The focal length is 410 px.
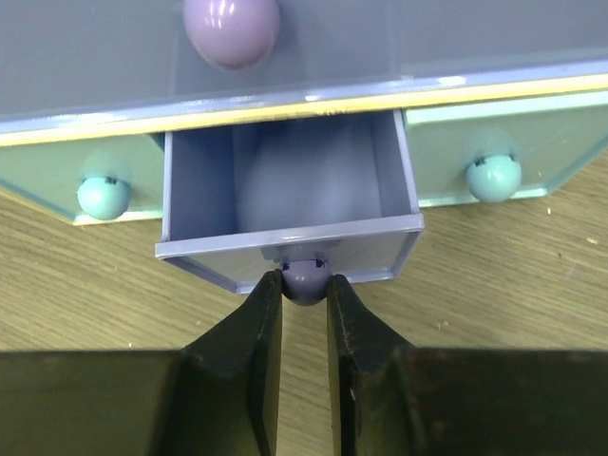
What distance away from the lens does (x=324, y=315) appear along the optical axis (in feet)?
0.325

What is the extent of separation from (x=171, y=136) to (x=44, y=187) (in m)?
0.071

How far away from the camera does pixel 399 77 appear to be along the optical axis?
0.354 ft

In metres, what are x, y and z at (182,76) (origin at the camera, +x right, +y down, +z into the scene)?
(-0.031, -0.039, 0.106)

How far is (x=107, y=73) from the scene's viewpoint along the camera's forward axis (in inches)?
4.07

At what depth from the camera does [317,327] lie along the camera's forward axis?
9.3cm

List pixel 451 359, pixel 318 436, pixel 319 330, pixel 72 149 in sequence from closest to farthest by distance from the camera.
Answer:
1. pixel 451 359
2. pixel 318 436
3. pixel 319 330
4. pixel 72 149

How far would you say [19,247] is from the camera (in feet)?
0.679

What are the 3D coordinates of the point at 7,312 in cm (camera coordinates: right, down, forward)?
(-14.2, 4.0, 19.7)

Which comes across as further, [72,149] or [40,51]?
[72,149]

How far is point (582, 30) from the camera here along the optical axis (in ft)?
0.307

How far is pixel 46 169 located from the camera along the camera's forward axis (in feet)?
0.486

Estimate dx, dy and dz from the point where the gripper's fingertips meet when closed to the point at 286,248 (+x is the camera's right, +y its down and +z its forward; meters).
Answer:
(-0.005, -0.014, -0.028)

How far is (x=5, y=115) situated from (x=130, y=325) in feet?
0.343

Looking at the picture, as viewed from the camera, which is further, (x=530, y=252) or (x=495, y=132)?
(x=530, y=252)

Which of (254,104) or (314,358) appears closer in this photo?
(314,358)

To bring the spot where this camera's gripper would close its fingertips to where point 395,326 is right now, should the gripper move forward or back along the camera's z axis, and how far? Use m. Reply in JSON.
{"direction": "forward", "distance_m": 0.026}

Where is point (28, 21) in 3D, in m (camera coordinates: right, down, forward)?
(-0.059, -0.044, 0.089)

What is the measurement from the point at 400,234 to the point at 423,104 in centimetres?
3.7

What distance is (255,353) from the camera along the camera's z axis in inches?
3.03

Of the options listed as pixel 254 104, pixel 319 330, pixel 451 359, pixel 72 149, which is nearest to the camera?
pixel 451 359

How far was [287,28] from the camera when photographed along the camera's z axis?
0.297 feet

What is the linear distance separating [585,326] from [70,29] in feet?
0.665

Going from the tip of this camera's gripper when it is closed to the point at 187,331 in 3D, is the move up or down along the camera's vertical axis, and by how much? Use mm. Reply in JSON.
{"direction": "down", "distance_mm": 26}

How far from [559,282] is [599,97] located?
0.090m

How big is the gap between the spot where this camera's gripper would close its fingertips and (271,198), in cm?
5.0

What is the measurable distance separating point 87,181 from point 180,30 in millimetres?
90
